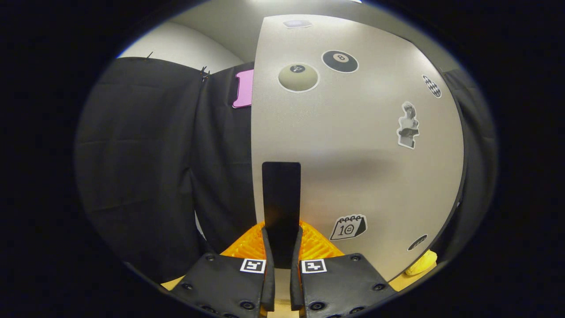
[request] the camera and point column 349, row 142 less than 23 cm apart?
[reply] Yes.
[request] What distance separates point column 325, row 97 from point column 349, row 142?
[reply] Somewhere around 5.8 cm.
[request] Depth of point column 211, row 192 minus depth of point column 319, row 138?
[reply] By about 28.8 cm.
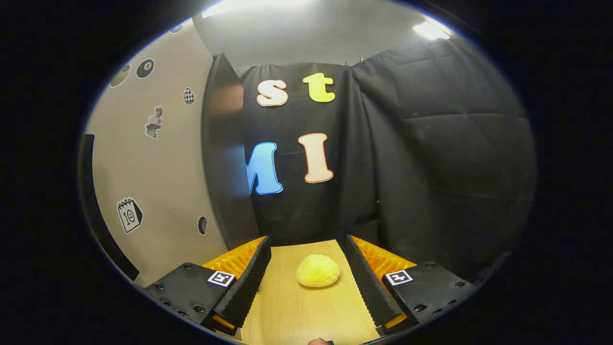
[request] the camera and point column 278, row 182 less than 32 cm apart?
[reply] No.
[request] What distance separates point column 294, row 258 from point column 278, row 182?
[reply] Somewhere around 46.4 cm.
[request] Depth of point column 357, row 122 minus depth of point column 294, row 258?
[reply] By about 16.6 cm.
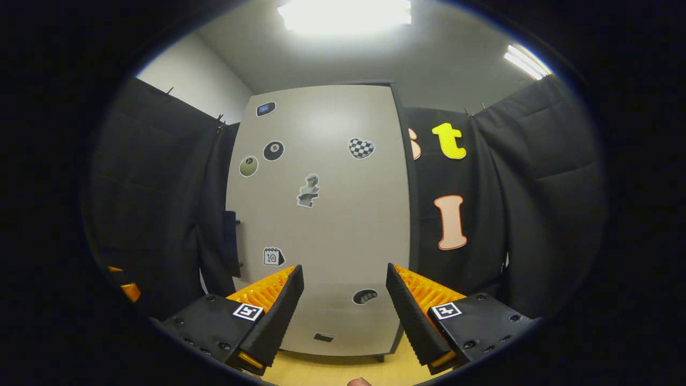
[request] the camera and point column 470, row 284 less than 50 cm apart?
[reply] No.
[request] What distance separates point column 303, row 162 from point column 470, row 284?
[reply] Somewhere around 103.5 cm.
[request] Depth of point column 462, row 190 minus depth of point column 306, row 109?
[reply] By about 42.4 cm.
